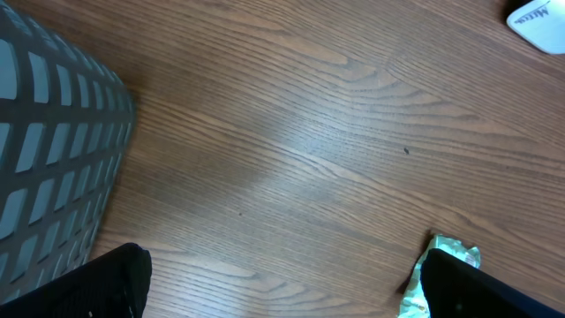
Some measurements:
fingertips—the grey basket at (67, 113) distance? About 6.0 inches
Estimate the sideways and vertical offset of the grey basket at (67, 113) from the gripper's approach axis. 4.9 inches left and 1.0 inches up
